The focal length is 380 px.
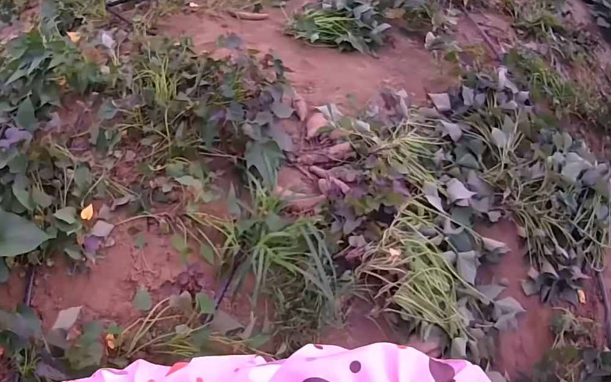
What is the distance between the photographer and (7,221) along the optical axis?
0.604m

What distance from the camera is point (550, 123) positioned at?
1.207 m

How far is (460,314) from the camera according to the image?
868mm

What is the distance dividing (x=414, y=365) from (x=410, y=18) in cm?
172.9

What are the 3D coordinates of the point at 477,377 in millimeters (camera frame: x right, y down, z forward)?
(102, 96, 176)

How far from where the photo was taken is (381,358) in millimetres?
173

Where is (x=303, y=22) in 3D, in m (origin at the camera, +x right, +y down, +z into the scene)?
(0.026, -0.697, 1.468)

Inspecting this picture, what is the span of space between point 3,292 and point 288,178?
844mm

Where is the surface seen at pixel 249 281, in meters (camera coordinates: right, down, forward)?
(-0.122, 0.199, 0.813)

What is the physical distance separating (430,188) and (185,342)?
0.784 meters

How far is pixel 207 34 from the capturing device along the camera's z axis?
1.374m

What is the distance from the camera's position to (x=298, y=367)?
0.174 m

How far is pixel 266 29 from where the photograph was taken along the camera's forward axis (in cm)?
152.2

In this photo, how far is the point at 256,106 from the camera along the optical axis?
96.4 cm

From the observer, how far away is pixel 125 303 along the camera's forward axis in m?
0.763
